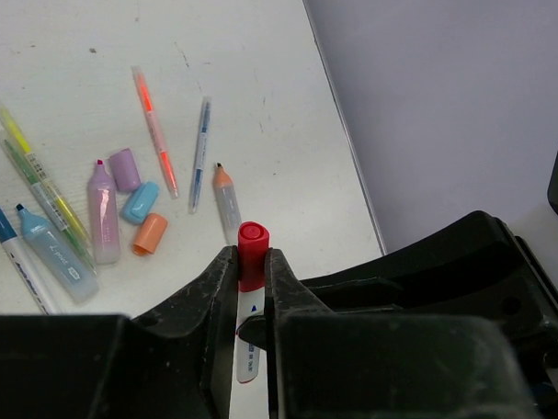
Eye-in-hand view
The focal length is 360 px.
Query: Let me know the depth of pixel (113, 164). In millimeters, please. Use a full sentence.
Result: Measured from the camera, pixel (113, 164) is 364 mm away.
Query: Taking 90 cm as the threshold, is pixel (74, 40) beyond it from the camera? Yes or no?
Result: No.
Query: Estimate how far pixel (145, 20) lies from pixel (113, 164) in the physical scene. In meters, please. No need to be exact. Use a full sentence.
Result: The direct distance between pixel (113, 164) and pixel (145, 20) works out to 0.19 m.
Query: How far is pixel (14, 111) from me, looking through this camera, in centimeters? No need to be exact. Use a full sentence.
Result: Pixel (14, 111) is at a depth of 32 cm.
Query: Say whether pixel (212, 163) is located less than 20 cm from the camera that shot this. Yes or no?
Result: No.
